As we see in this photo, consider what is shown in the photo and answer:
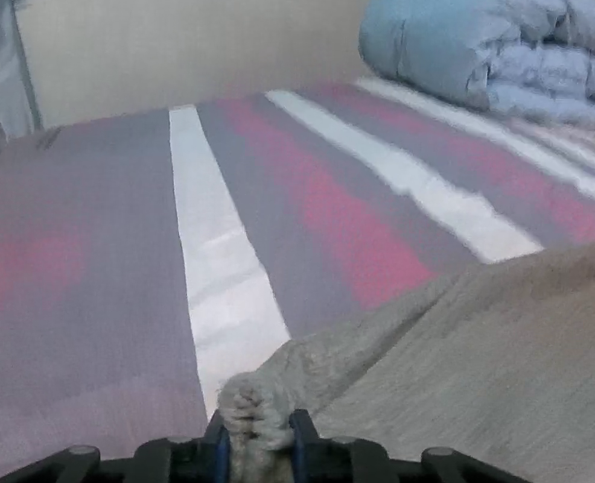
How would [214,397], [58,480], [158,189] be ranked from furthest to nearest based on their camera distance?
1. [158,189]
2. [214,397]
3. [58,480]

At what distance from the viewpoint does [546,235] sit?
327 millimetres

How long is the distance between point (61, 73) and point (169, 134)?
783mm

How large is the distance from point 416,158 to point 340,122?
19.8cm

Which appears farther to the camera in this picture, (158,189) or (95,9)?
(95,9)

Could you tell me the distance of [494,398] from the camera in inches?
7.14

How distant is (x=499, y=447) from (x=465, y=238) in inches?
7.65

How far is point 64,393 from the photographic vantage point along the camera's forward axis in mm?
208

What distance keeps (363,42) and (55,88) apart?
34.91 inches

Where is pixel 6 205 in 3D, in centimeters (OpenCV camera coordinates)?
(-35.5, -5.8, 47.3)

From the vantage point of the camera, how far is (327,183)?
17.21 inches

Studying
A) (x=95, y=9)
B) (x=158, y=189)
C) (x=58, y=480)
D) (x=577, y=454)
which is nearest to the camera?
(x=58, y=480)

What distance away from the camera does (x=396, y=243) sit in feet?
1.07

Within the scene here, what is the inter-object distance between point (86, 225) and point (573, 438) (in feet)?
1.35

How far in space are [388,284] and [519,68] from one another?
576mm

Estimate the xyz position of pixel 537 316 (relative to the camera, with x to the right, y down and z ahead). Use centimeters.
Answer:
(13.3, 3.6, 22.1)

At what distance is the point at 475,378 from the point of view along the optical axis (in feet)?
0.62

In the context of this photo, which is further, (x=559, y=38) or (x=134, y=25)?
(x=134, y=25)

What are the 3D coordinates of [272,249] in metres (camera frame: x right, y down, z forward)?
(-0.018, 0.006, 0.330)

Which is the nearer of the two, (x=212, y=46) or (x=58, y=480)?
(x=58, y=480)

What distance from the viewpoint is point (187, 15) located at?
4.045 feet

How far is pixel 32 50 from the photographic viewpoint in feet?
3.61

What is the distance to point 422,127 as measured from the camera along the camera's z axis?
0.60 metres
